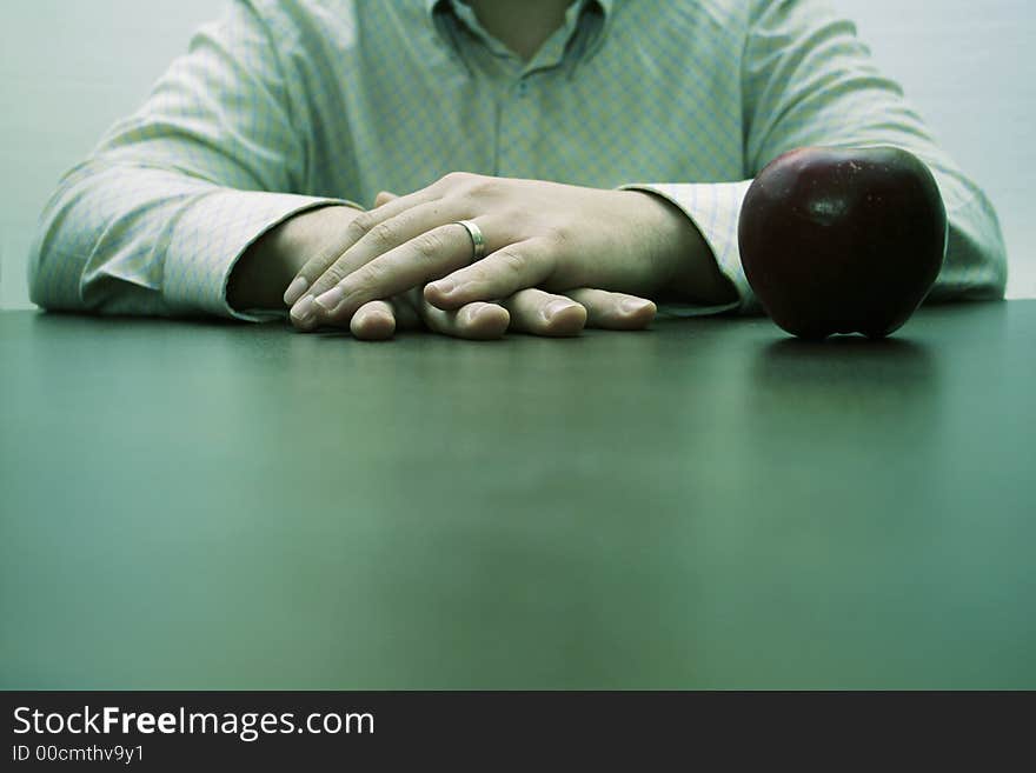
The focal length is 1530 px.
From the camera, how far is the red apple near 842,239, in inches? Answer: Its depth is about 24 inches.
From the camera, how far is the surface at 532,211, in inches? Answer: Its depth is about 29 inches.
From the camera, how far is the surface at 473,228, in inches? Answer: Its depth is about 28 inches.
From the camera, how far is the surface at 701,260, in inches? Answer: Its depth is about 31 inches.
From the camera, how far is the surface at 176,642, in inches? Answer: Its depth is about 13 inches.
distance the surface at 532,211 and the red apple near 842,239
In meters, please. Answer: That's roughly 0.18 meters.
